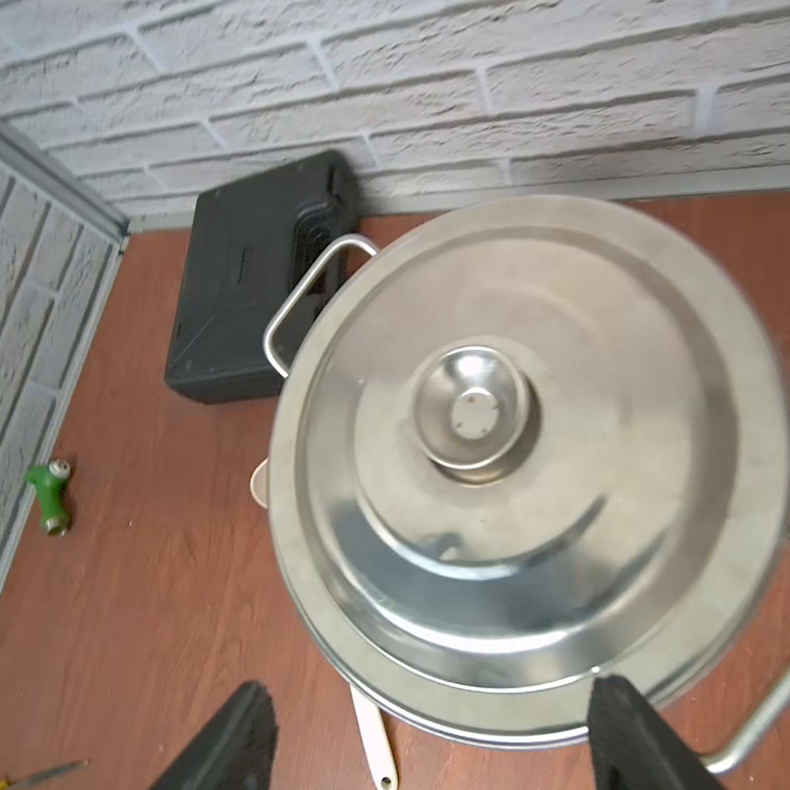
Is the lid to the gripper's left or to its right?
right

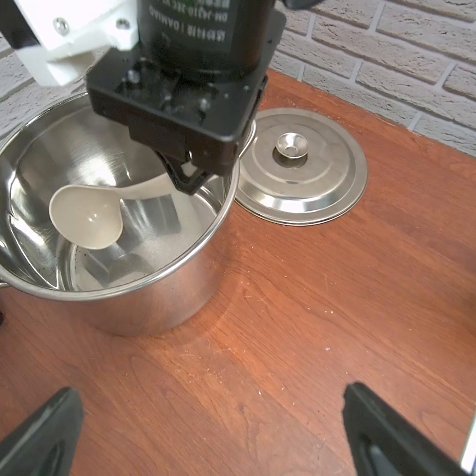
Is the spoon to the gripper's left or to its right?
left

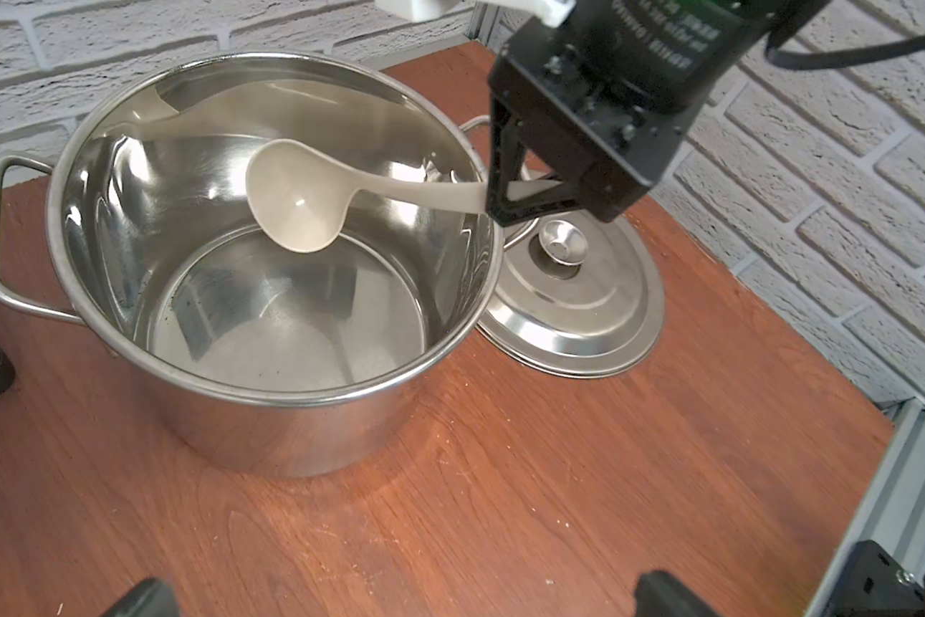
Is the steel lid to the gripper's left or to its right?
right

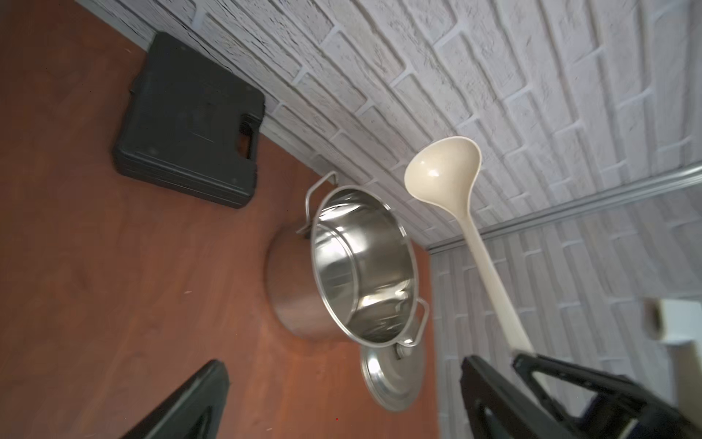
Is the black case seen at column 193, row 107 to the gripper's left or to its right?
left

